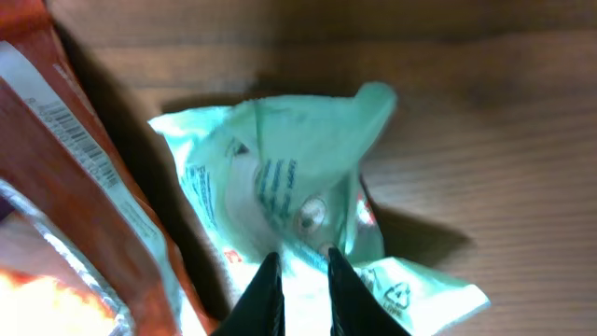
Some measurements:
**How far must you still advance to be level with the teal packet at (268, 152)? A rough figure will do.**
0.02 m.

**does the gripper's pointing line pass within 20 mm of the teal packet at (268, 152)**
No.

